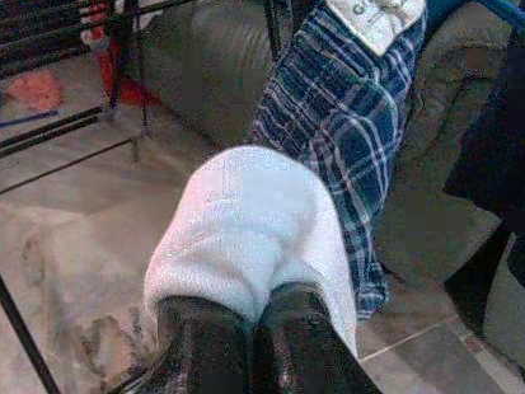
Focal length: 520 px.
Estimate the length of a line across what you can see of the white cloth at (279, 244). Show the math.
Physical size: about 3.7 cm
Endpoints: (170, 224), (345, 257)
Size in the image = sqrt((345 - 170)^2 + (257 - 224)^2) = 178 px
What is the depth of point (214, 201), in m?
0.10
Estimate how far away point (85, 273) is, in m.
1.00
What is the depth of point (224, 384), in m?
0.07
